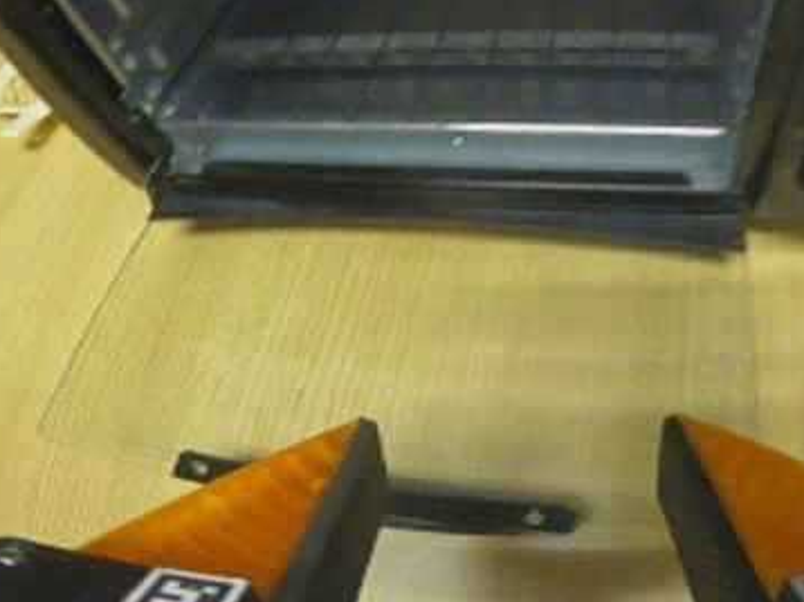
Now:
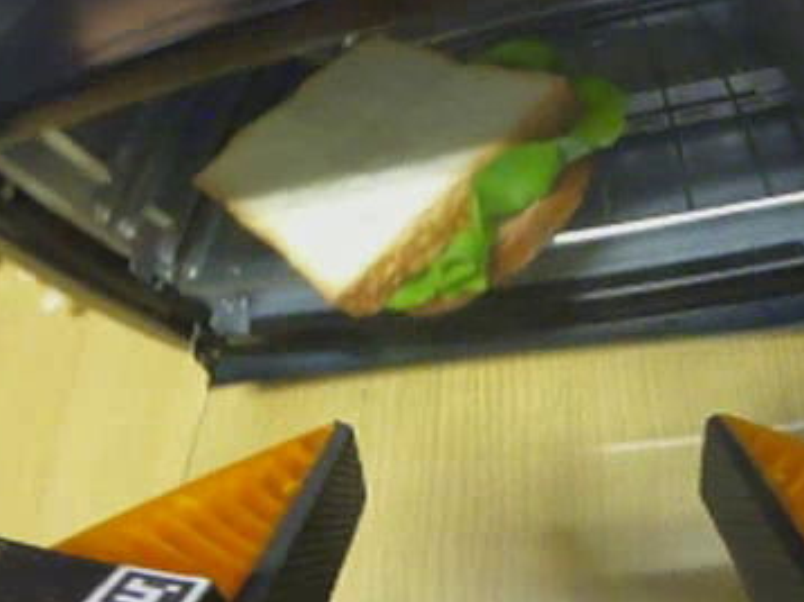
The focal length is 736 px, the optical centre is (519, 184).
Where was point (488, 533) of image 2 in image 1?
[359, 389]
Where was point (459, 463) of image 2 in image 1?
[351, 322]
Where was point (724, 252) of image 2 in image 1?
[620, 168]
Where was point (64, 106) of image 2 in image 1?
out of view
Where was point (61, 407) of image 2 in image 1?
out of view
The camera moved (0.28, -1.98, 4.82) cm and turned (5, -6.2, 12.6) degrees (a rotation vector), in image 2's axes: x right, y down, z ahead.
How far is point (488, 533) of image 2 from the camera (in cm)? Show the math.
Same point in image 1: (359, 389)
Lens distortion: too large to triangulate
Estimated depth: about 25.1 cm
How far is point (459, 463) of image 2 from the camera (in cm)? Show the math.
Same point in image 1: (351, 322)
Lens distortion: too large to triangulate
Estimated depth: about 27.3 cm
